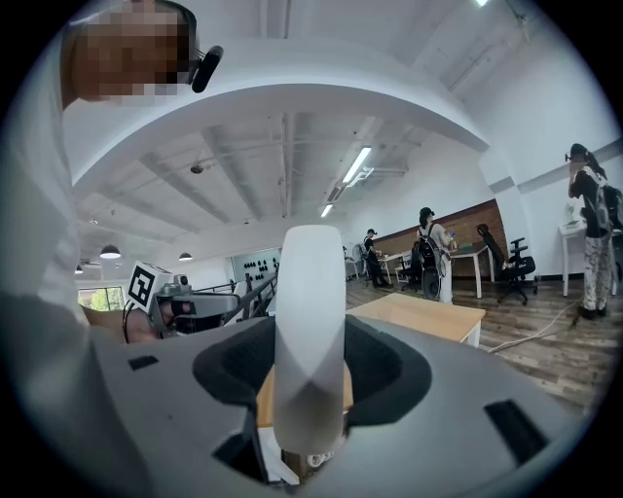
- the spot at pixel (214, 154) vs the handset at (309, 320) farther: The spot at pixel (214, 154).
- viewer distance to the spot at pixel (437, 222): 2.64 m.
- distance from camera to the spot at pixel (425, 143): 2.30 m.
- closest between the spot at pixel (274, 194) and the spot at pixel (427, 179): The spot at pixel (427, 179).
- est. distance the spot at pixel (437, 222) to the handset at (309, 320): 3.84 m.
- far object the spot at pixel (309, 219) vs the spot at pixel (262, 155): The spot at pixel (309, 219).
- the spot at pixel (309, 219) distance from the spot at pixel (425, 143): 5.10 m.
